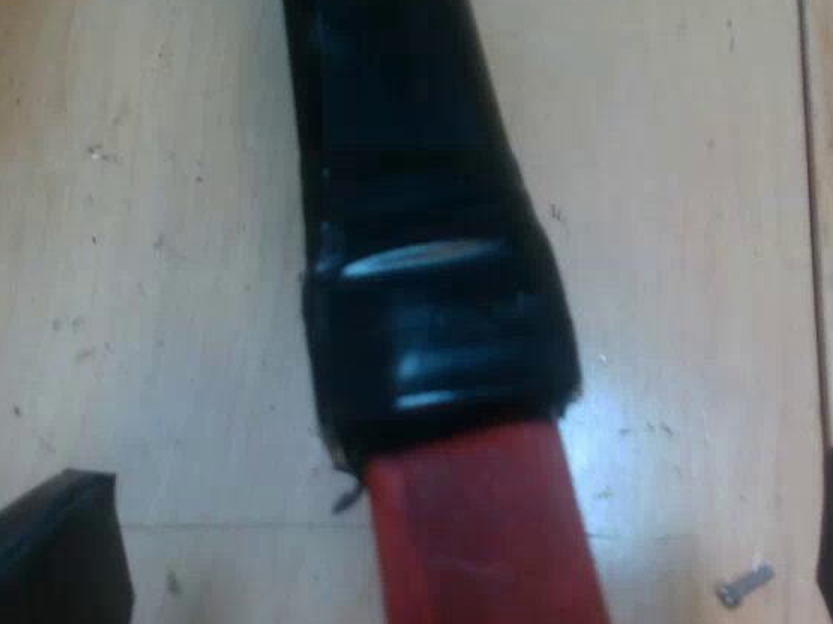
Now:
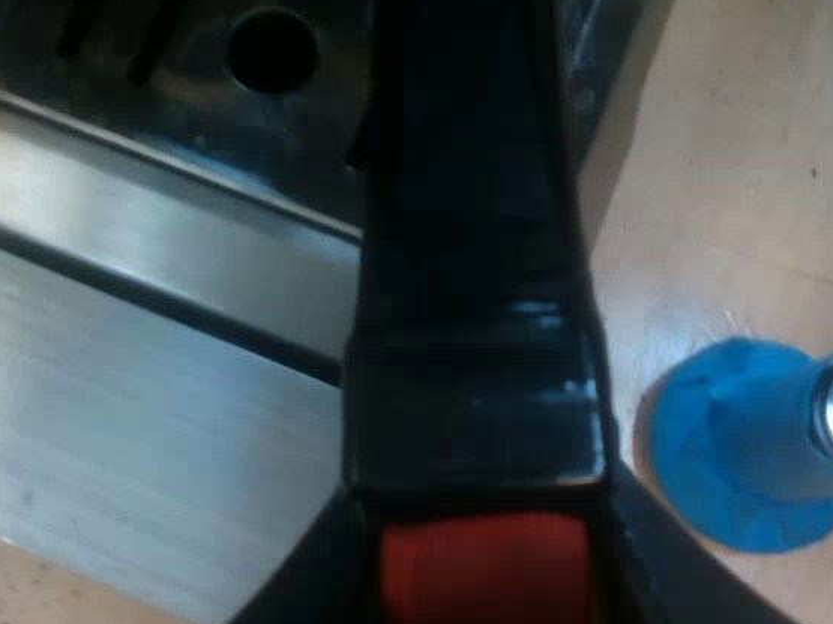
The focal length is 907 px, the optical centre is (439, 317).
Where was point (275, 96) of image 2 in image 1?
out of view
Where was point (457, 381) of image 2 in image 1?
moved
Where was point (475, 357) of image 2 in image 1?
moved
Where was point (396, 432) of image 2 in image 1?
moved
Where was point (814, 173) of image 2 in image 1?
[11, 411]
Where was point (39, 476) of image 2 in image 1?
out of view
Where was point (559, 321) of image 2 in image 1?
moved
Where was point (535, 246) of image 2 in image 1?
moved
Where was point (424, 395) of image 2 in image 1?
moved
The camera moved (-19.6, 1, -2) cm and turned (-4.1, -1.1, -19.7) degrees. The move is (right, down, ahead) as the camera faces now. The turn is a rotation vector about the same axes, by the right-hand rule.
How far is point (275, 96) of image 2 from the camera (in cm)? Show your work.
Same point in image 1: out of view, so can't triangulate
Depth ~ 18.5 cm
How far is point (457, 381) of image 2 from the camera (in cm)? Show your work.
Same point in image 1: it moved, so can't triangulate
Depth ~ 9.0 cm
